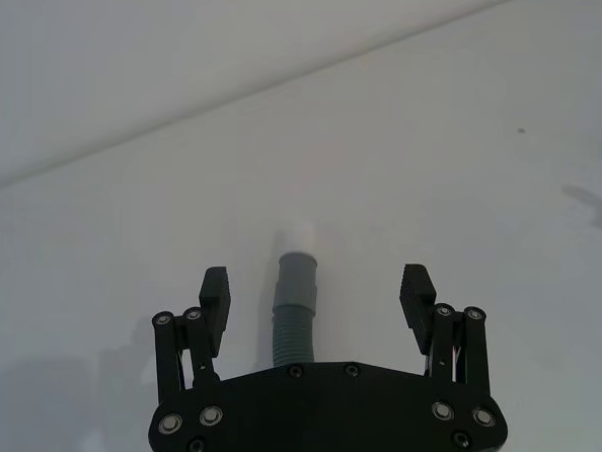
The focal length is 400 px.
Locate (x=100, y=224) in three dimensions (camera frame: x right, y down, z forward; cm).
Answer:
(-16.3, -0.1, 32.3)

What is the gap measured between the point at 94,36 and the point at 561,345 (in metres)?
0.38

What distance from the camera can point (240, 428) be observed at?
0.09 m

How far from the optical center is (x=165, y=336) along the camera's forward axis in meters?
0.14

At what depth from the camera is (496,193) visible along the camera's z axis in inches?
11.93

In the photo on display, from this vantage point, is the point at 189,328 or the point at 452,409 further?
the point at 189,328

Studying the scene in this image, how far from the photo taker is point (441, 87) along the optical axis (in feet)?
1.24

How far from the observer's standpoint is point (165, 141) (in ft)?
1.22

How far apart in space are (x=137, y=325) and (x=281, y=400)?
0.690 feet

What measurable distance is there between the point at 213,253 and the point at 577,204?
27.3cm

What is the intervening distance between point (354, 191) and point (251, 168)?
90 mm

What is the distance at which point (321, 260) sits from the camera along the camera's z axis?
28.6 centimetres

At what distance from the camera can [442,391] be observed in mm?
103

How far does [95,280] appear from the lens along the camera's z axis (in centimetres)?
29.8

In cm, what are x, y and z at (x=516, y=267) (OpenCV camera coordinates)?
(14.4, 2.8, 26.5)

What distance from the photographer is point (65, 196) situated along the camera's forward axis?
341 millimetres

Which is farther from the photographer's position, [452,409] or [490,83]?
[490,83]

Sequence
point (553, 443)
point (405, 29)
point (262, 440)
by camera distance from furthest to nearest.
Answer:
point (405, 29) > point (553, 443) > point (262, 440)

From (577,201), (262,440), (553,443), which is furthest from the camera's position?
(577,201)

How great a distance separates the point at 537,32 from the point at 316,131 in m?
0.27

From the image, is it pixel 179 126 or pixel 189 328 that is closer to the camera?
pixel 189 328

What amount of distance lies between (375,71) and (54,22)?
27.7 cm

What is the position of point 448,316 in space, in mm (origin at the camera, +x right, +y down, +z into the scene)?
(52, 32, 141)
